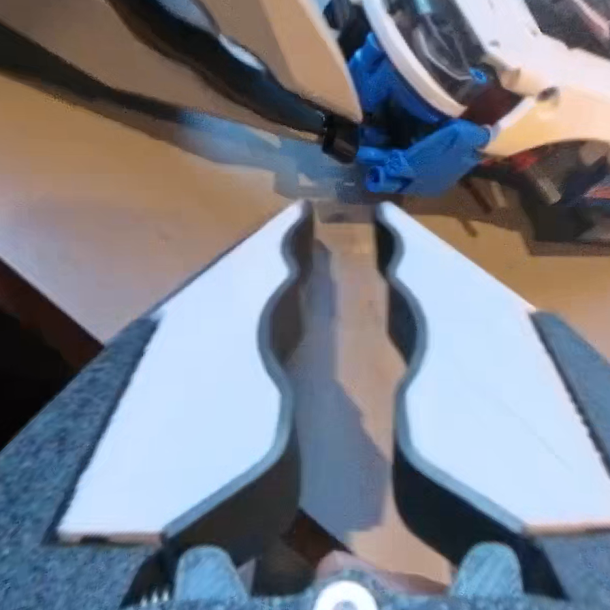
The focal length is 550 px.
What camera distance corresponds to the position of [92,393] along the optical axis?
0.084m

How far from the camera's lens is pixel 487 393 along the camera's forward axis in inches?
3.16

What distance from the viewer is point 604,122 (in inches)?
5.94

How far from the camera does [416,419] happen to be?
0.077 meters

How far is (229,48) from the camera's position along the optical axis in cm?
15.4

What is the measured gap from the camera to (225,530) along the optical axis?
7.0cm

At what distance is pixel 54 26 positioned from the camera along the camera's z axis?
0.136 metres

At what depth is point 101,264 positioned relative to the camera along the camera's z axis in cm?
14.5

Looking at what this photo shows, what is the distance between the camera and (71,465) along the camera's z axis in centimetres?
7.5
